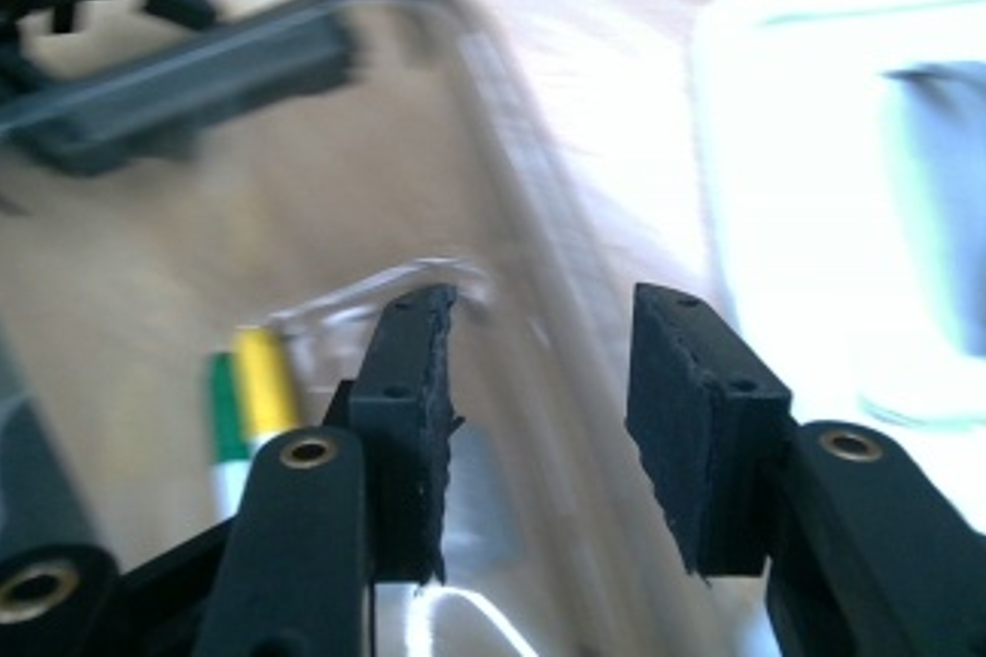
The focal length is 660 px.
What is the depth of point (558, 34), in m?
0.320
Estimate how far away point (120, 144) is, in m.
0.201
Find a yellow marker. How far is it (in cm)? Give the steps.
Position in the image: (266, 384)
Edges: (240, 391), (291, 383)
Apparent size = sqrt((291 - 240)^2 + (391 - 383)^2) = 52 px
Actual size: about 2.0 cm
Depth = focal length * actual size / apparent size = 660 * 2.0 / 52 = 25.4 cm
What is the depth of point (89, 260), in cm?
31.7
